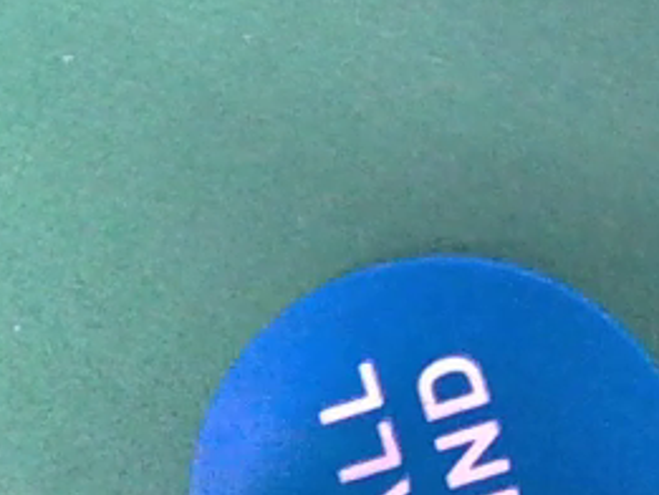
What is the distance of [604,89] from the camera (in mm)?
94

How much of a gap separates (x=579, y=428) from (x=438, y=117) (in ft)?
0.106

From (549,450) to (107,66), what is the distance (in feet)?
0.184

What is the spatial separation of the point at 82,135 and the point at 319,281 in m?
0.027

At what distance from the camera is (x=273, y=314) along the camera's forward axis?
0.319 feet

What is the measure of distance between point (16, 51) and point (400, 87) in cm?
3.8

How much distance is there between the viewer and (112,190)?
0.100 meters

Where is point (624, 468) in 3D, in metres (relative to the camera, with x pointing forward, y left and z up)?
(0.087, -0.027, -0.020)

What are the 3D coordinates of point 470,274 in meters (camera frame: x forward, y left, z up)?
(0.089, -0.013, -0.002)

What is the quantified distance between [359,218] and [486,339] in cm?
1.8

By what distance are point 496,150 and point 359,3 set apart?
19 mm

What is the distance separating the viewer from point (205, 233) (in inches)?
3.87

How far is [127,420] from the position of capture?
0.099 meters

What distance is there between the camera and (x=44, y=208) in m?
0.101

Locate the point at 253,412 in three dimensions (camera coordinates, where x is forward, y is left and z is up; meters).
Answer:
(0.092, 0.007, -0.015)

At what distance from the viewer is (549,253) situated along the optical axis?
0.094 m

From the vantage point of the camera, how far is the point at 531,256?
94 mm

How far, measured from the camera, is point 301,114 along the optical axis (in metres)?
0.097
